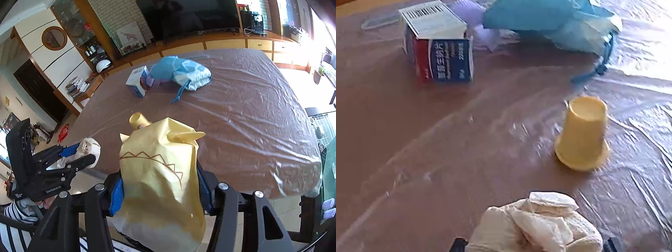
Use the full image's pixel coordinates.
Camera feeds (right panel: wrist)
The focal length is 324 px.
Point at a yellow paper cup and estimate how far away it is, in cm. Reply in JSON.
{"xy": [584, 135], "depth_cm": 18.7}
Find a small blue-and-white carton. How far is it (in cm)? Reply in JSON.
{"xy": [437, 41], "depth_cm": 23.3}
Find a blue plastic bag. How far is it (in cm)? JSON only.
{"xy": [549, 13], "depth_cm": 25.3}
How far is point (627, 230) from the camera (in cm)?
18.1
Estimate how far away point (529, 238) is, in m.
0.101
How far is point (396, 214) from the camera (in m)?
0.173
